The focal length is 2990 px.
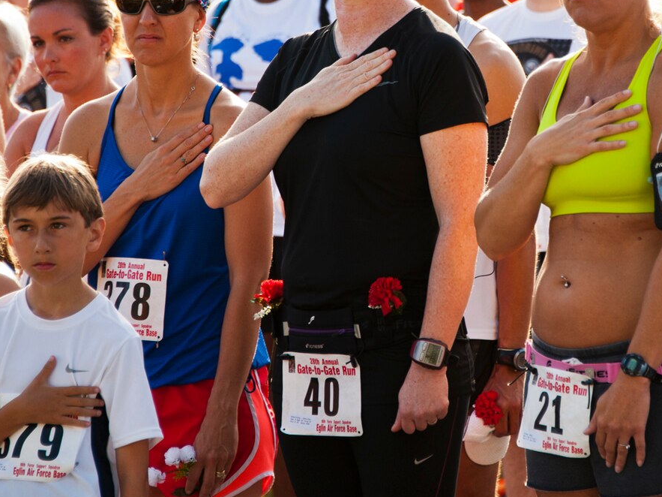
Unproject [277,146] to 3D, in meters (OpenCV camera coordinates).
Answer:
(-0.13, -0.24, 7.17)

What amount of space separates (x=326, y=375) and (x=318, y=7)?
17.2ft

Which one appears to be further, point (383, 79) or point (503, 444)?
point (503, 444)

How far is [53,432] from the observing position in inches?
297

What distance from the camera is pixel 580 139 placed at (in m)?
6.69

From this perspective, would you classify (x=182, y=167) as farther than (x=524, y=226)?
Yes

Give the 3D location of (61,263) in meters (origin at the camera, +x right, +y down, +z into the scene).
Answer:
(-0.69, 0.04, 7.67)

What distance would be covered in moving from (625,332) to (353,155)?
0.81m

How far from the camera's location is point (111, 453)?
761 cm

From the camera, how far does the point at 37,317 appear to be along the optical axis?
7739 millimetres

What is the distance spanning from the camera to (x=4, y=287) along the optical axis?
8521 millimetres

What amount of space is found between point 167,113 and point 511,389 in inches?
50.0

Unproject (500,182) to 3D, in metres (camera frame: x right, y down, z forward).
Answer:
(0.40, -0.16, 7.00)

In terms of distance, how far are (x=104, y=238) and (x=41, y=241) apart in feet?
2.00

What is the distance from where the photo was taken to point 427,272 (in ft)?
23.7

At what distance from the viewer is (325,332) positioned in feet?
23.5

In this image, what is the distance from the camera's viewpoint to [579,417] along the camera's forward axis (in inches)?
267

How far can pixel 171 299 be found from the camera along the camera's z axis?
26.9 feet

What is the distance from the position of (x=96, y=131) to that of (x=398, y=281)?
1.77 meters

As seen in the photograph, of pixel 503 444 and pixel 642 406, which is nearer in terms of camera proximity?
pixel 642 406

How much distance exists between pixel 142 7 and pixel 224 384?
3.82 feet
